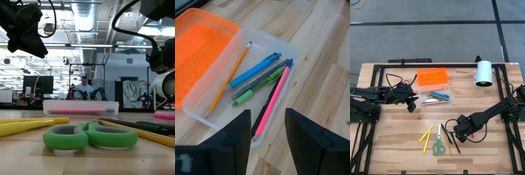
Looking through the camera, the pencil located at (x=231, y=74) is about 304 millimetres away.
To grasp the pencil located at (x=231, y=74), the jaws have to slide left.
